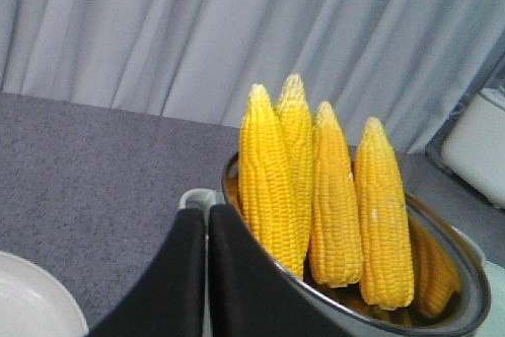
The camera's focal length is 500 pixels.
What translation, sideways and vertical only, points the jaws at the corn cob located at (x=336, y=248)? Right 12cm, then down 21cm
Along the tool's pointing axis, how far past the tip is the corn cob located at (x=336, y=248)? 28cm
